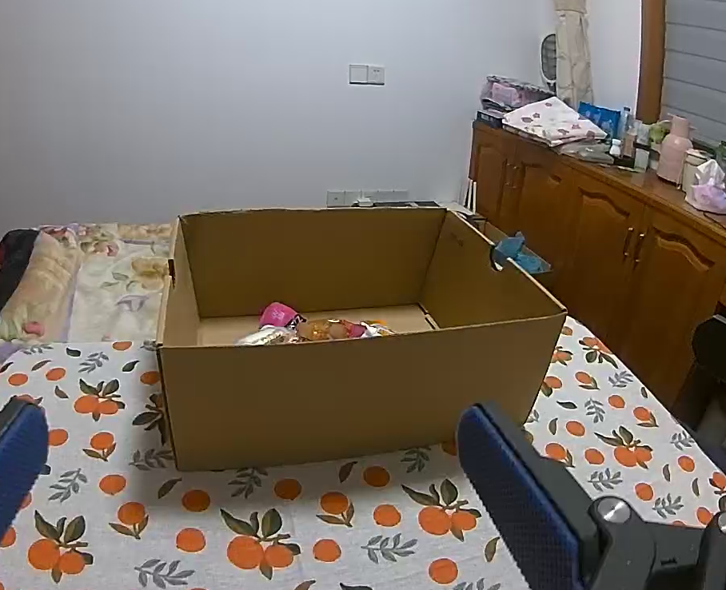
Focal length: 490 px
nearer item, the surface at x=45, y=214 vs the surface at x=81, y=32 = The surface at x=81, y=32
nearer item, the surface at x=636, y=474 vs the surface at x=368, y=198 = The surface at x=636, y=474
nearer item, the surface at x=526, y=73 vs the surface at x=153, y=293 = The surface at x=153, y=293
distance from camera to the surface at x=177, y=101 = 1.86 meters
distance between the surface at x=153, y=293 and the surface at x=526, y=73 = 2.16 meters
